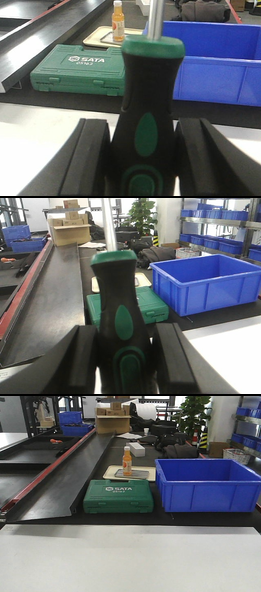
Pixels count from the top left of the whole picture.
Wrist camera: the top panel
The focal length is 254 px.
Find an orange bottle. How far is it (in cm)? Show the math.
Location: (117, 20)
Edge pixels: (117, 0), (119, 41)
Size in pixels = √((119 - 117)² + (41 - 0)²) = 41 px
Physical size ≈ 20.1 cm
Depth = focal length × physical size / size in pixels = 254 × 20.1 / 41 = 124.5 cm
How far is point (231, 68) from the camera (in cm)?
76.9
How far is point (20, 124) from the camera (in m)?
0.810
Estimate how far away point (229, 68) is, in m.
0.770
